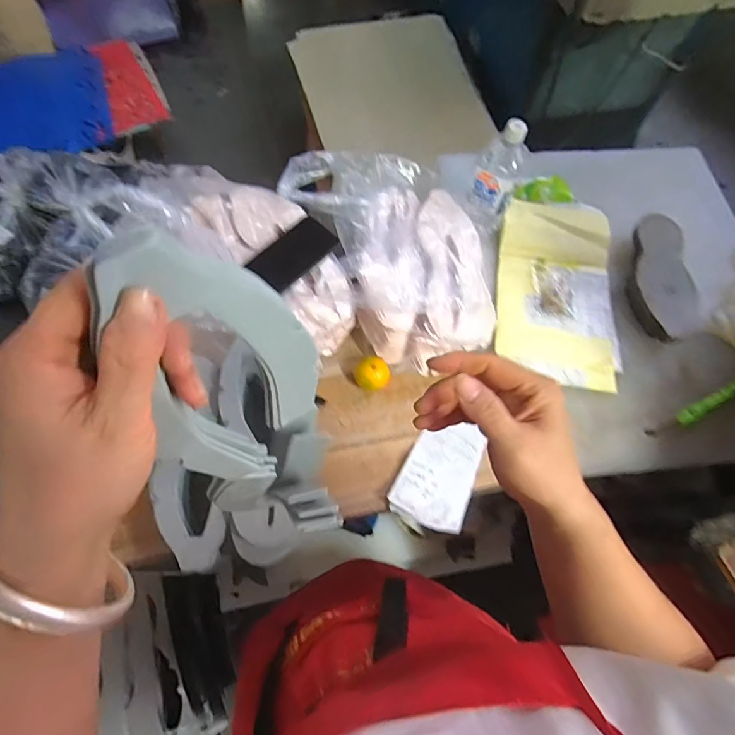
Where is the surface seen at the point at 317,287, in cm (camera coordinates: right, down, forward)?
(-7.4, -11.9, 66.0)

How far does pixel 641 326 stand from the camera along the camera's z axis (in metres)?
0.757

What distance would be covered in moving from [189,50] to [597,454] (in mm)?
2334

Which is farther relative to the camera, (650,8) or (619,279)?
(650,8)

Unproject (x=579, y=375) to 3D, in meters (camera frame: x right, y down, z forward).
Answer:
(0.344, 0.013, 0.718)

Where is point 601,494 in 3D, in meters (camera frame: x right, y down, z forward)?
(0.555, 0.300, 1.048)

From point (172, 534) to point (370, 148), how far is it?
5.342 feet

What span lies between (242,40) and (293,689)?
2552mm

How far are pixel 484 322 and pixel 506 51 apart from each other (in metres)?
1.161

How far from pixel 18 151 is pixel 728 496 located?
2126mm

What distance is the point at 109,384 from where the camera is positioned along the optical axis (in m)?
0.164

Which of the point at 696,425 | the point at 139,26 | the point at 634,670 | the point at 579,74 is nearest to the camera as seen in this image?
the point at 634,670

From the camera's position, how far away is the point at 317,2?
2.259 meters

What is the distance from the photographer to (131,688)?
2.542 ft

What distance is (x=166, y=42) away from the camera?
194.3 cm

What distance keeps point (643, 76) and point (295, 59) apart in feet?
3.753

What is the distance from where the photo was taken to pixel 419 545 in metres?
1.001

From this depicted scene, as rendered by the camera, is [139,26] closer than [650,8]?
No

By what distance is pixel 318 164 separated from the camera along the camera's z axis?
2.426 ft

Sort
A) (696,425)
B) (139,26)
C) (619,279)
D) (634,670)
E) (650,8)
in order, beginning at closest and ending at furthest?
(634,670) < (696,425) < (619,279) < (650,8) < (139,26)

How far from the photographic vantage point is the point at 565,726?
225mm

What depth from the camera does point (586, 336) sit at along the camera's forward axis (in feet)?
2.470
